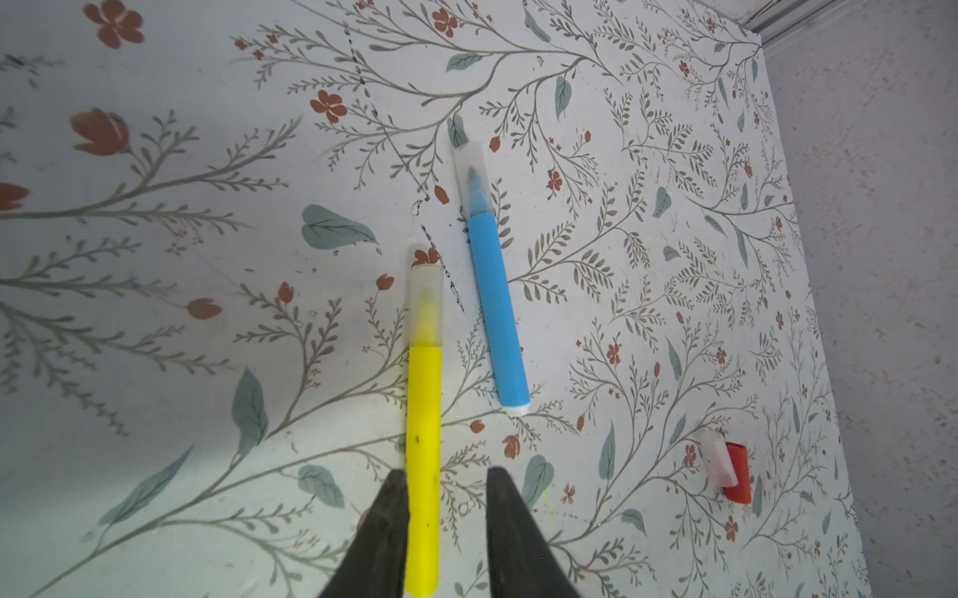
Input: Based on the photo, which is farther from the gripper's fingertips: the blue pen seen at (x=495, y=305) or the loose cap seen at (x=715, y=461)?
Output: The loose cap.
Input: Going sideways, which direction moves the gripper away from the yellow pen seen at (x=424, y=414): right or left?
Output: Right.
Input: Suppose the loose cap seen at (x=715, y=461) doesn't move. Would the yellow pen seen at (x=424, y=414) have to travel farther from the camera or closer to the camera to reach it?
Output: Farther.
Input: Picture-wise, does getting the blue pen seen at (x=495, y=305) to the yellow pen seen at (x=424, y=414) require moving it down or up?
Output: Down.
